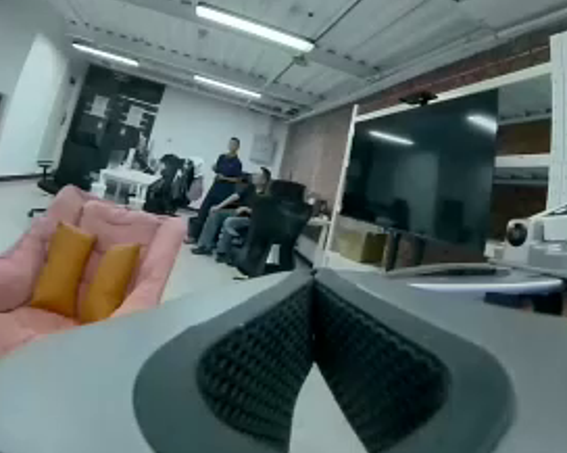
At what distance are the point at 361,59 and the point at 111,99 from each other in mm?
3963

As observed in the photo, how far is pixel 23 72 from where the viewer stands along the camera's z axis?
12.056ft

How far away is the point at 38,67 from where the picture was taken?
3922 mm

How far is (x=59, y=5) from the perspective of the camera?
3499mm

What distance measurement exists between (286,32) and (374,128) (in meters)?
1.359

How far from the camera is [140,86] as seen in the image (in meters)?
4.541

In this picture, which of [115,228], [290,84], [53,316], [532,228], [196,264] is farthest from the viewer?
[290,84]

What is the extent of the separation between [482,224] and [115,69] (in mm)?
5435

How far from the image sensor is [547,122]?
5.028ft

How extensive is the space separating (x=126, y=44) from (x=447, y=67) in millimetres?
4843

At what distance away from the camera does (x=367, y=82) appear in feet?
11.712

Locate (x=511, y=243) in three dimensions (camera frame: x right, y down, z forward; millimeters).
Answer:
(159, 21, 198)

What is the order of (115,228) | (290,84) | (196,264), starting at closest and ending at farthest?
(115,228), (196,264), (290,84)

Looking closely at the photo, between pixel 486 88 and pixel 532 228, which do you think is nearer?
pixel 532 228

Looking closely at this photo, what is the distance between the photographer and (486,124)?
3.850 feet

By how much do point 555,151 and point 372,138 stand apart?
46.27 inches

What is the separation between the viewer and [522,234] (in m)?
0.190

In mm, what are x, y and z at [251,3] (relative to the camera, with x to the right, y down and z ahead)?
(-387, -2263, 2693)

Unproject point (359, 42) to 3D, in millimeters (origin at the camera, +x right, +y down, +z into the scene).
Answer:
(840, -1991, 2983)

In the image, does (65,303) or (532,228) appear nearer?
(532,228)

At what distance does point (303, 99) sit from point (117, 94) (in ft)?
9.978

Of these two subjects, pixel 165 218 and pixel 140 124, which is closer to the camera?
pixel 165 218

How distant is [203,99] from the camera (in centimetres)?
467.1
